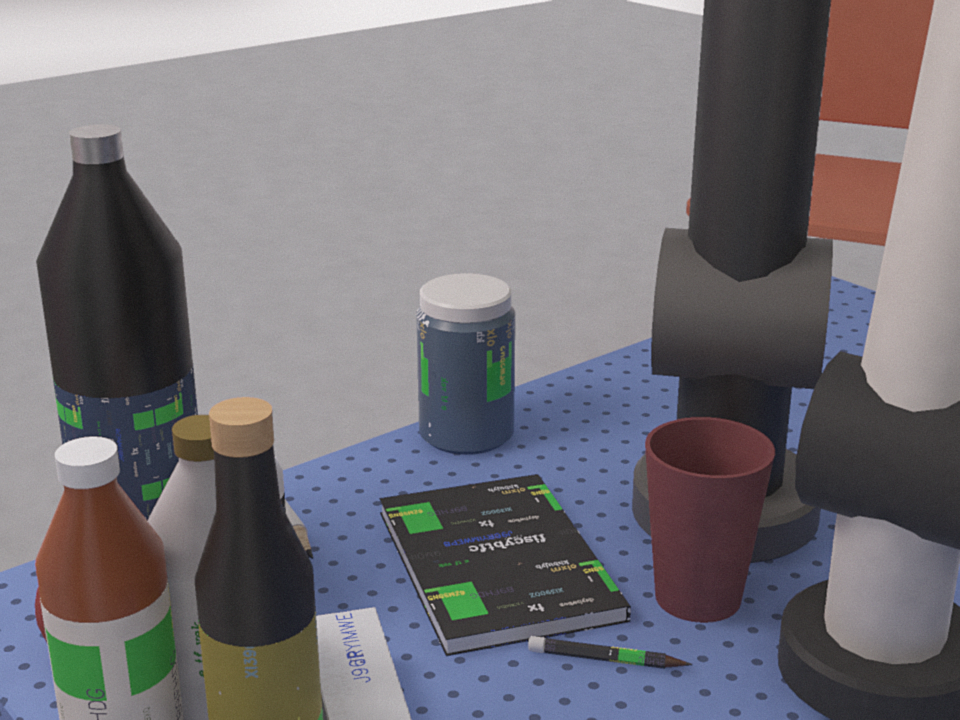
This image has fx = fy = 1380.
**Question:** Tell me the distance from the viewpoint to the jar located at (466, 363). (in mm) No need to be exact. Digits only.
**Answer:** 1067

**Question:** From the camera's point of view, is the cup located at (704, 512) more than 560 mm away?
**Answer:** yes

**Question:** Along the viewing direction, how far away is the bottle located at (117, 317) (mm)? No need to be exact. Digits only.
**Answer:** 829

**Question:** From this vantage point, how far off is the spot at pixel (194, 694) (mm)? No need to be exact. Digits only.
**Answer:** 773

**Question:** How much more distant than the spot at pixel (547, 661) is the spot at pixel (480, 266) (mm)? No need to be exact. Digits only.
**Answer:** 2584

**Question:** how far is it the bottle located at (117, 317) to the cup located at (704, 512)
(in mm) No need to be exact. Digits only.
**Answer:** 376

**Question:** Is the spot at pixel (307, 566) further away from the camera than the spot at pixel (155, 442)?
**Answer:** no

